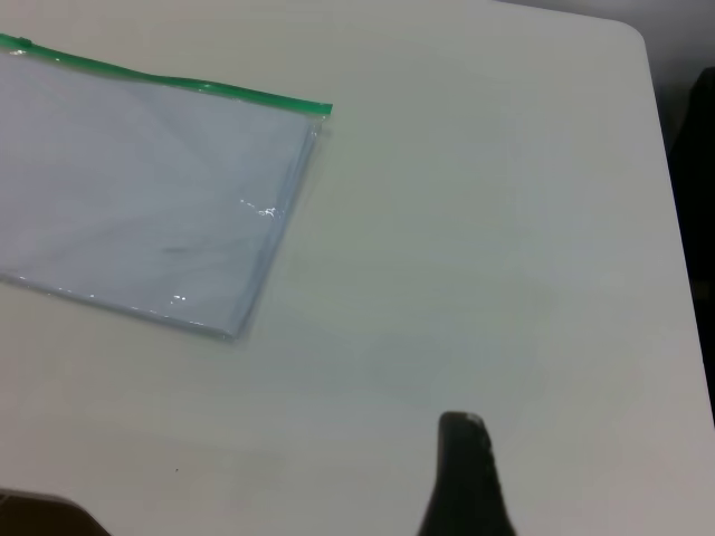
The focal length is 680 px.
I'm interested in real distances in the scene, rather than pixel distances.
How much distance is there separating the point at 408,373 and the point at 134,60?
0.384 meters

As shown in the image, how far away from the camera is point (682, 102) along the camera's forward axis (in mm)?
810

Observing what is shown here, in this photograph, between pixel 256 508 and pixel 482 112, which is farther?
pixel 482 112

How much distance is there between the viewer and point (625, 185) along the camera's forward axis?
61.2cm

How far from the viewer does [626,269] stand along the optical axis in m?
0.566

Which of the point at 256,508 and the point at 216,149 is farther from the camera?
the point at 216,149

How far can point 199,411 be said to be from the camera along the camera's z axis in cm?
47.0

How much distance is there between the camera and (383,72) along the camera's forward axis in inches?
25.76

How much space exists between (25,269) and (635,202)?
50.5 centimetres

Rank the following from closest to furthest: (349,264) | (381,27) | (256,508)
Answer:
1. (256,508)
2. (349,264)
3. (381,27)

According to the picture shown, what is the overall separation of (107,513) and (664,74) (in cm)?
72.8

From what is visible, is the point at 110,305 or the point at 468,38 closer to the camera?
the point at 110,305

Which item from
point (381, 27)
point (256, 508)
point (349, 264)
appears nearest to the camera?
point (256, 508)

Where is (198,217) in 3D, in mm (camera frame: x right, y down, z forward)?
(-124, -46, 550)

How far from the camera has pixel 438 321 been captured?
52.4 centimetres

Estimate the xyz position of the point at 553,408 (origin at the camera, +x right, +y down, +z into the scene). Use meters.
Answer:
(0.147, 0.098, 0.497)

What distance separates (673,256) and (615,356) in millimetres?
118

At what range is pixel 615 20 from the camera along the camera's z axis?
73.0 cm

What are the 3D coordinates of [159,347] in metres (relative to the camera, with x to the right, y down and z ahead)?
(-0.138, 0.053, 0.491)

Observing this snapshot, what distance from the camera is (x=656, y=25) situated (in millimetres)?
742

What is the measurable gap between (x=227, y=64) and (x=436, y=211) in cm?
24.4

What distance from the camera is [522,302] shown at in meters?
0.541

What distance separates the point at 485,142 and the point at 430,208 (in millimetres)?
95
